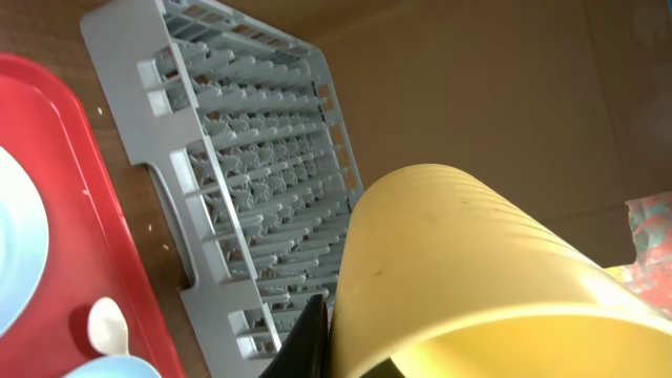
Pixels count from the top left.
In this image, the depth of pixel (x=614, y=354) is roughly 8.0 centimetres.
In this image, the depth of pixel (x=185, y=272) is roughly 40.1 centimetres.
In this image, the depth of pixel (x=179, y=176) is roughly 35.5 centimetres.
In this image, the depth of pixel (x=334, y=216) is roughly 77.0 centimetres.
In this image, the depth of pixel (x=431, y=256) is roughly 7.1 centimetres.
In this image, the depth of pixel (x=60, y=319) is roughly 27.4 centimetres.
